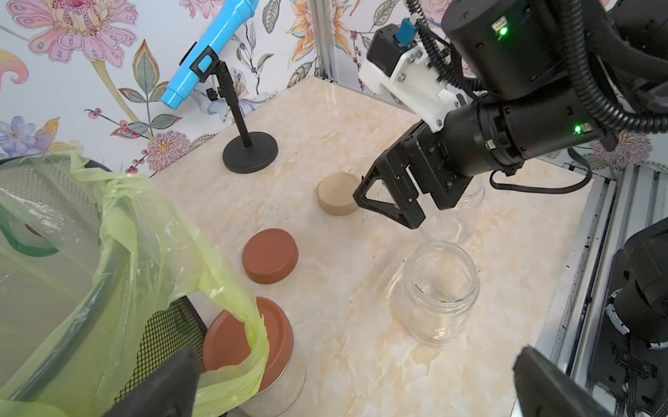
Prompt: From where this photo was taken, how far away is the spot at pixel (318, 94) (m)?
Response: 0.807 m.

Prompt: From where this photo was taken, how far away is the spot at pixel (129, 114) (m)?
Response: 0.597 m.

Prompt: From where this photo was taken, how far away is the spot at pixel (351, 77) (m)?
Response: 0.891 m.

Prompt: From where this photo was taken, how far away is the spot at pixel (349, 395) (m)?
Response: 0.388 m.

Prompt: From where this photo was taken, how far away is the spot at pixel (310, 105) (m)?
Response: 0.780 m.

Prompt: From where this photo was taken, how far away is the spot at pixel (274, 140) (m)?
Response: 0.683 m.

